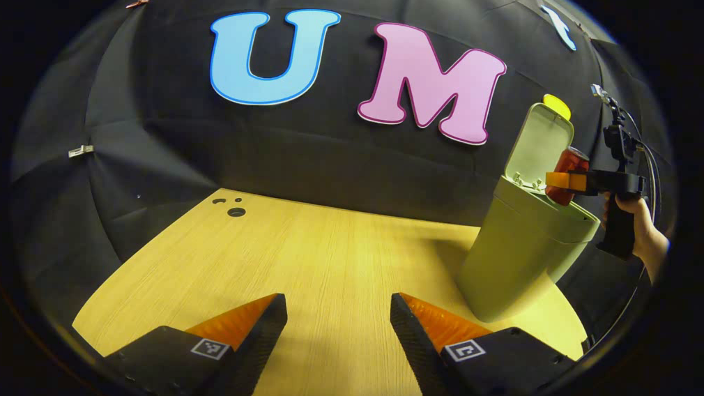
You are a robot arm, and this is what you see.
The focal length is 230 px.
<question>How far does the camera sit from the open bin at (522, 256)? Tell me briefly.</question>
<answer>That's 10.8 inches.</answer>
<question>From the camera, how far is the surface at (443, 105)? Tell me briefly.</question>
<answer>Approximately 19.2 inches.</answer>
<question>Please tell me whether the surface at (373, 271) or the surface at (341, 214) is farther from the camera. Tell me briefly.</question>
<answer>The surface at (341, 214) is deeper.</answer>
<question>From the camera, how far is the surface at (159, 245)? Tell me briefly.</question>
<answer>Roughly 14.4 inches from the viewpoint.</answer>
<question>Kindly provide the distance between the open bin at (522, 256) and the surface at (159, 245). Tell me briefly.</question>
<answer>28.9 inches</answer>
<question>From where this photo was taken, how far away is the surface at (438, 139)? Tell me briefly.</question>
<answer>I'd estimate 21.2 inches.</answer>
